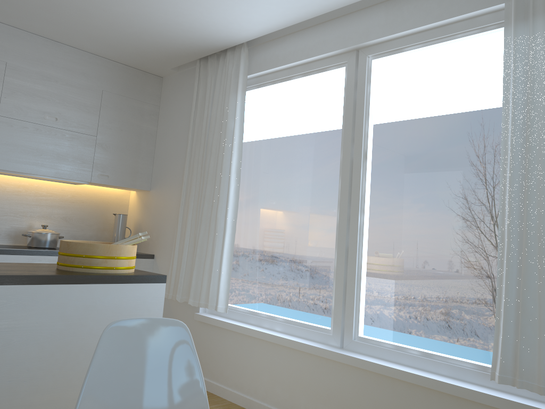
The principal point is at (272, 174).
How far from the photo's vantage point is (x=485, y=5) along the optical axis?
2.50m

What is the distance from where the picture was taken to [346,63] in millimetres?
3207

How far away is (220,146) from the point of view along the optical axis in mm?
3781

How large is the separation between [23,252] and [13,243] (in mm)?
599

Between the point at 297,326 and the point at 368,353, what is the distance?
0.56 metres

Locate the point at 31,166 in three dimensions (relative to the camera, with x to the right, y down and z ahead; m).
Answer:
(-1.96, -0.06, 3.83)

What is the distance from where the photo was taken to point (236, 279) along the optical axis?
3.68 meters

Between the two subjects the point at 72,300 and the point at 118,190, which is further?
the point at 118,190

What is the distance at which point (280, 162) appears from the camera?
11.6ft

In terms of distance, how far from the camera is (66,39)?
3959 millimetres

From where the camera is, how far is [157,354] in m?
1.45

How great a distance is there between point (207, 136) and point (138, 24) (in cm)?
102

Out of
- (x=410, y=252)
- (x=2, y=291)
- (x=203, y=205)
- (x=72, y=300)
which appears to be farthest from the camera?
(x=203, y=205)

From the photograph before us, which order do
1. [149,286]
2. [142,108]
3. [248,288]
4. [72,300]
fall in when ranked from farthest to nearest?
[142,108], [248,288], [149,286], [72,300]

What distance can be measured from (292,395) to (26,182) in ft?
9.54

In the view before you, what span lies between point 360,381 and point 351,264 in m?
0.66

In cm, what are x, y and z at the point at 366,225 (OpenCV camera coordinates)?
(59, 31, 292)

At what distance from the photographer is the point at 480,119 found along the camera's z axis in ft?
8.27

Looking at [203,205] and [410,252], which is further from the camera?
[203,205]

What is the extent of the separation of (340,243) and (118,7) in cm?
223

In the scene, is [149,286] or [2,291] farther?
[149,286]

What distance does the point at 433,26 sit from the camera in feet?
9.00

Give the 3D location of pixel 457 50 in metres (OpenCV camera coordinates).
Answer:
(1.05, -0.71, 2.67)
